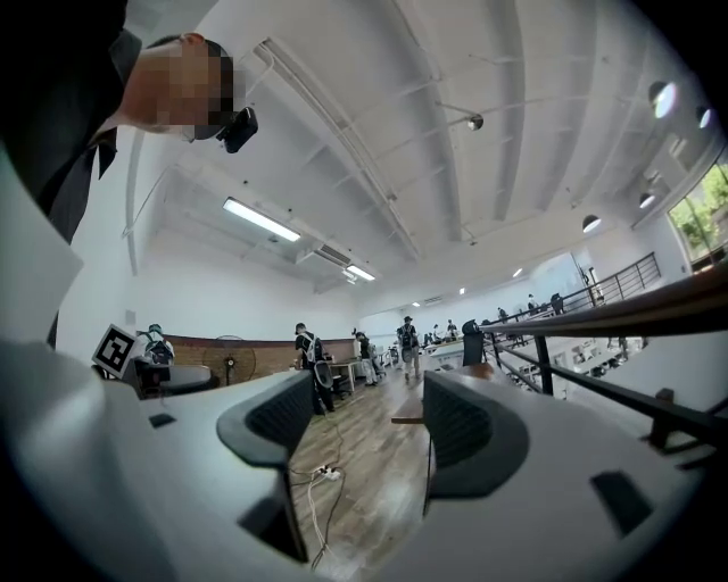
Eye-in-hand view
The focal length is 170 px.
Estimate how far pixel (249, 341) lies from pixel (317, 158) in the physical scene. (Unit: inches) roughly 130.9 inches
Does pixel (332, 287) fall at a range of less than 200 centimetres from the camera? no
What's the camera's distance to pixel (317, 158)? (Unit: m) roughly 2.018 metres
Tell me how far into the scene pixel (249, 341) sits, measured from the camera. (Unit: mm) roughly 2803 millimetres
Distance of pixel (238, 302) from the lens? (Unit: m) roughly 2.785 metres
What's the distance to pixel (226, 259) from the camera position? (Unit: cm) roughly 275.0 centimetres
